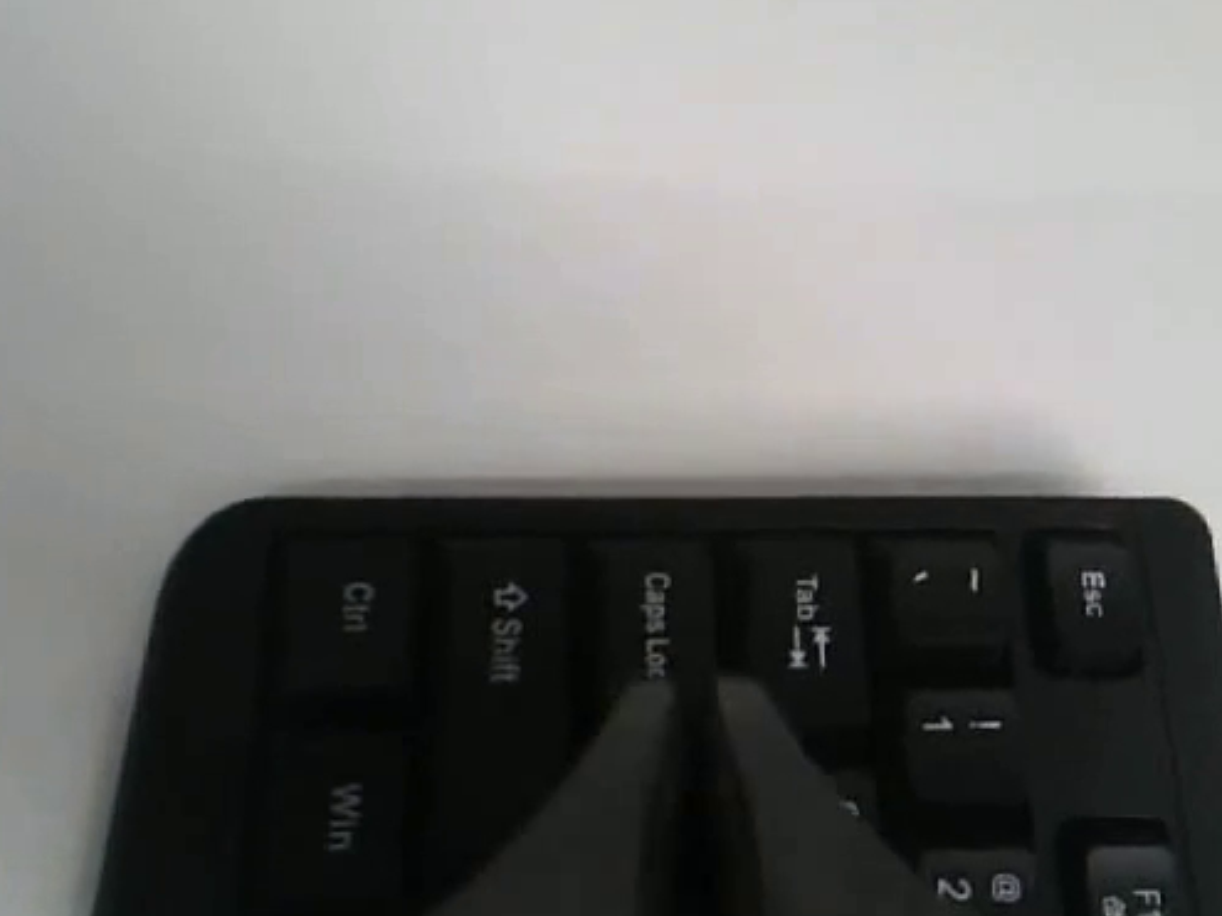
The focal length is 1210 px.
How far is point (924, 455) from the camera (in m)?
0.184
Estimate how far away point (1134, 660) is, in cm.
15.8
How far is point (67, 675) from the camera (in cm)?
15.9
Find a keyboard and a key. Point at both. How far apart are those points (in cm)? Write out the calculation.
Keyboard: pixel (378, 680), depth ≈ 14.7 cm
Key: pixel (346, 586), depth ≈ 15.2 cm
Gap across the image ≈ 1.2 cm
Depth gap = 15.2 - 14.7 = 0.5 cm
Straight-line distance = sqrt(gap across the image^2 + depth gap^2) = sqrt(1.2^2 + 0.5^2) = 1.3 cm
